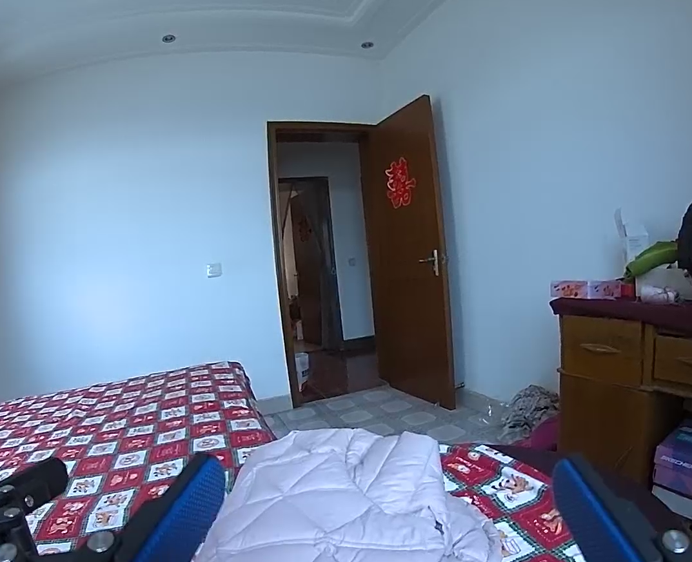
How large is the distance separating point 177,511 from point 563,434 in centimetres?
120.3

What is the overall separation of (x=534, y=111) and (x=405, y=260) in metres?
1.318

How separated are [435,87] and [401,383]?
6.873 feet

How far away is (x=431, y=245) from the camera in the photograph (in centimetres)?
236.9

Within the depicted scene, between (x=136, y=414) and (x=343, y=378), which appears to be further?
(x=343, y=378)

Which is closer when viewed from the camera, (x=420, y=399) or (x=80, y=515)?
(x=80, y=515)

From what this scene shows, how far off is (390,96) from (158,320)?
2300 millimetres

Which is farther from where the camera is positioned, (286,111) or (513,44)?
(286,111)

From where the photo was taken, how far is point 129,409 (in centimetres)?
107.3

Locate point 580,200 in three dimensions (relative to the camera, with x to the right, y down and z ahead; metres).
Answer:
(0.966, -0.376, 1.443)

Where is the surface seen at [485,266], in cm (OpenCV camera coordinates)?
(75.2, -9.3, 206.6)

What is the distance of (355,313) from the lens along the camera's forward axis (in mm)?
4419

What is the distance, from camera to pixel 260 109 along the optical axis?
263.4 cm

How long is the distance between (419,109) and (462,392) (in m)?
1.818

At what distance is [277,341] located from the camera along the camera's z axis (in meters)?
2.644

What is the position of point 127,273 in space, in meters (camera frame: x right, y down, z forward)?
(-1.388, -0.096, 2.259)

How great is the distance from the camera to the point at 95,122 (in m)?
2.168

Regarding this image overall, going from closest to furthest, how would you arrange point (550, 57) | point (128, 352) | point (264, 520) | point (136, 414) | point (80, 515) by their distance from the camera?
point (264, 520) < point (80, 515) < point (136, 414) < point (550, 57) < point (128, 352)

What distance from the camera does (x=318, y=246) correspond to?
4.292 meters

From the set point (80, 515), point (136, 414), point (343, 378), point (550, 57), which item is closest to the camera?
point (80, 515)

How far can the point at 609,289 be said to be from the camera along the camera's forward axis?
94.6 centimetres

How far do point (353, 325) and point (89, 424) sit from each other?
3564 mm

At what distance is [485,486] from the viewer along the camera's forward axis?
48.5cm
